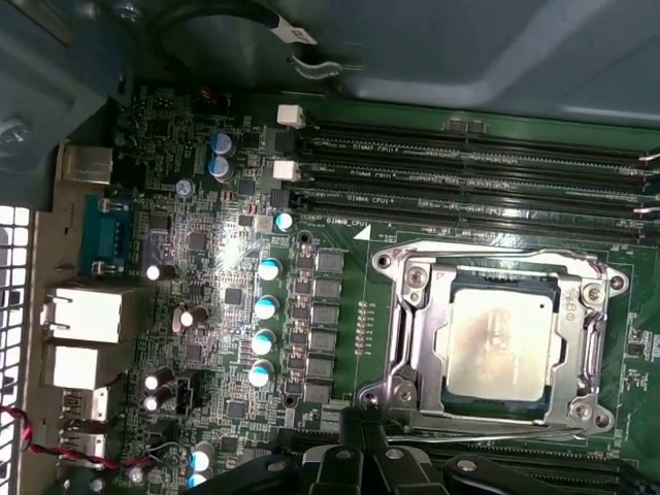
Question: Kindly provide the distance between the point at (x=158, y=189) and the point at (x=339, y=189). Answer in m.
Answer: 0.073

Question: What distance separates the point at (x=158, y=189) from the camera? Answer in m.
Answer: 0.164

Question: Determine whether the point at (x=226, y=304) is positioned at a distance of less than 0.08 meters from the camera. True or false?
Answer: False

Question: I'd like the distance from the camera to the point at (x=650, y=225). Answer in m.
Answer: 0.155

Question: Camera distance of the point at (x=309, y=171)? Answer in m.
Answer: 0.156

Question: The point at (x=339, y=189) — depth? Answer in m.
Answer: 0.161

